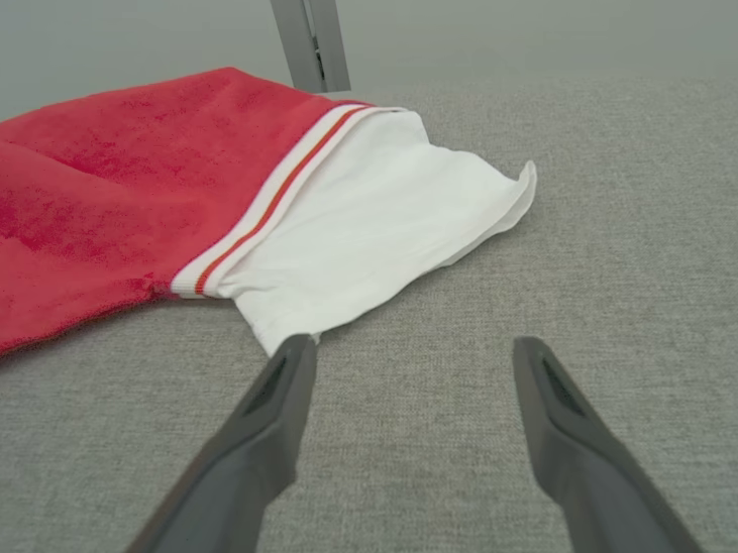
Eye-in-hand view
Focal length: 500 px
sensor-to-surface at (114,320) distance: 8.0 in
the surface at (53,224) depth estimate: 8.8 in
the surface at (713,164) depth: 8.8 in
